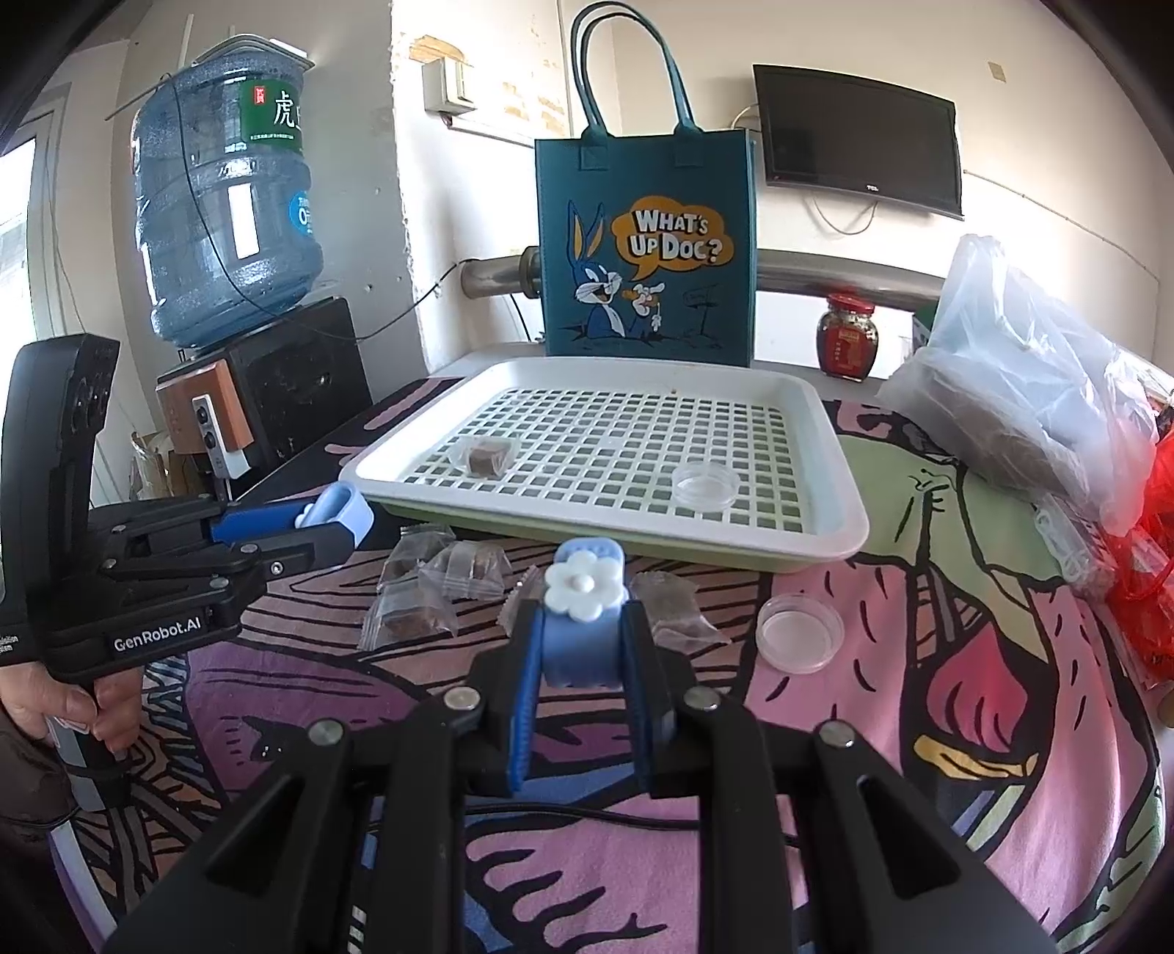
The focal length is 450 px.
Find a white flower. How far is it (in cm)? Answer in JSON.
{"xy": [585, 584], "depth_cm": 11.8}
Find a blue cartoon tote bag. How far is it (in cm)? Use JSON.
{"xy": [646, 223], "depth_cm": 44.9}
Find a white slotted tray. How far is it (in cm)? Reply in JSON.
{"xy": [601, 428], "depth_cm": 35.4}
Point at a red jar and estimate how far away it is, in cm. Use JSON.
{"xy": [845, 339], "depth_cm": 45.1}
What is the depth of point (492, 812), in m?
0.128
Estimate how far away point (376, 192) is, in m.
0.463
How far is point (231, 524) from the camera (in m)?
0.160
